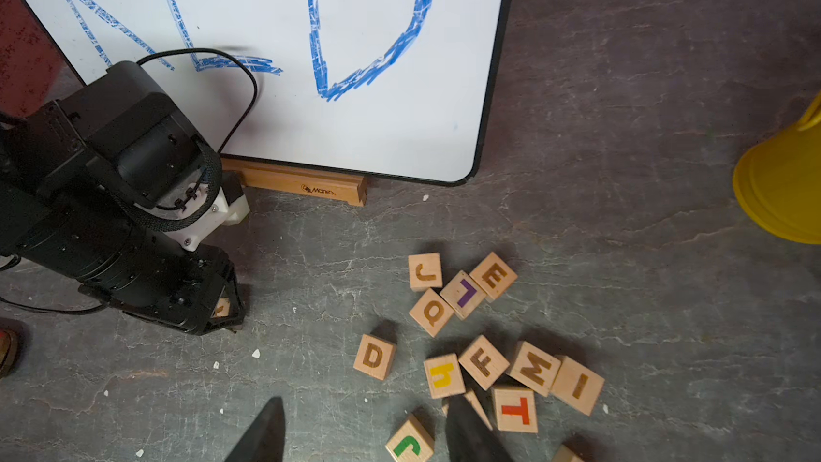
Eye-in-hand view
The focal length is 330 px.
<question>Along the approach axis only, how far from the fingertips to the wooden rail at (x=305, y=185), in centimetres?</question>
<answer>The wooden rail at (x=305, y=185): 25.1 cm.</answer>
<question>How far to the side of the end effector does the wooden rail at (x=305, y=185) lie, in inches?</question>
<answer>Estimate: 2.3 in to the left.</answer>
